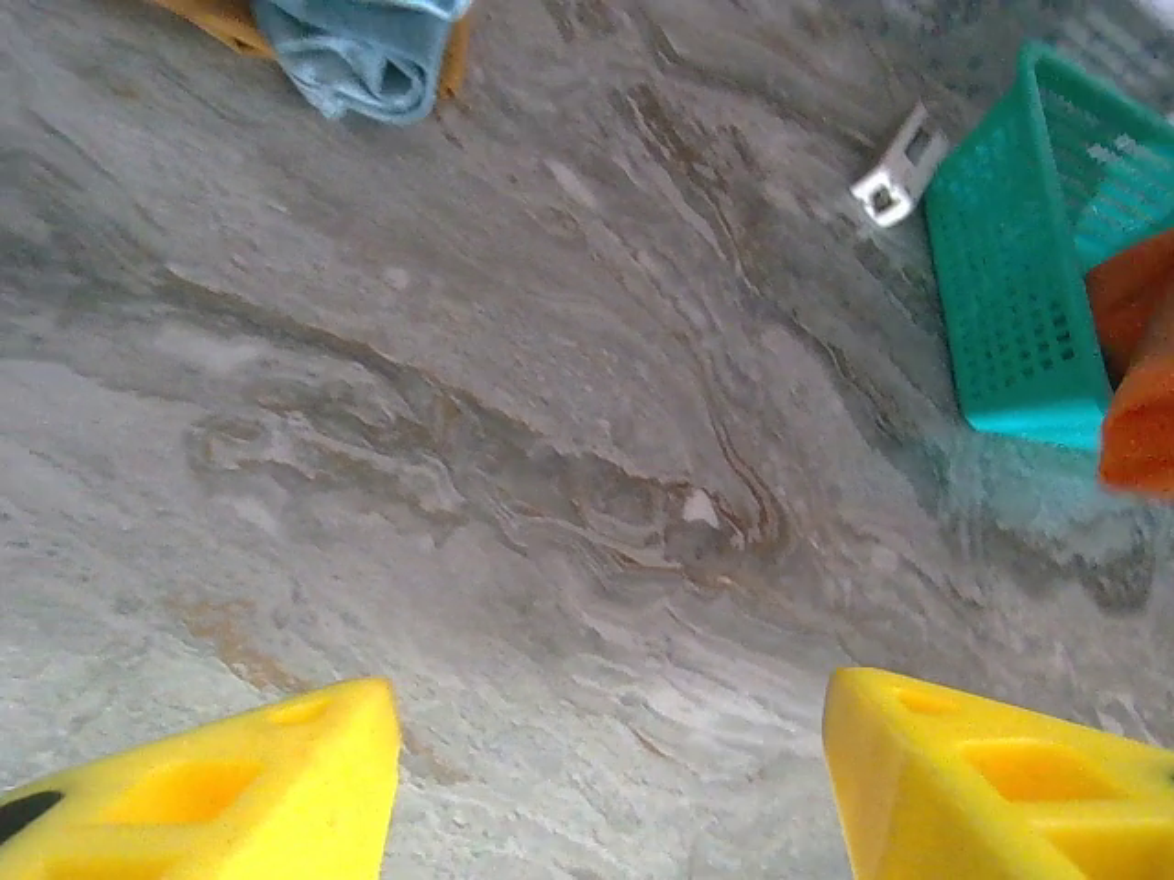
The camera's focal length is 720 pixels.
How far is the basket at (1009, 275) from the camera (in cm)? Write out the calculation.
Physical span ≈ 23.8 cm
Edges: (972, 428), (1095, 75)
Span in the image = √((1095 - 972)² + (428 - 75)²) = 374 px
Depth = focal length × physical span / span in the image = 720 × 23.8 / 374 = 45.8 cm
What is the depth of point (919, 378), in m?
0.476
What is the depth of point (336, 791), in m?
0.074
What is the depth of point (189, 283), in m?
0.268
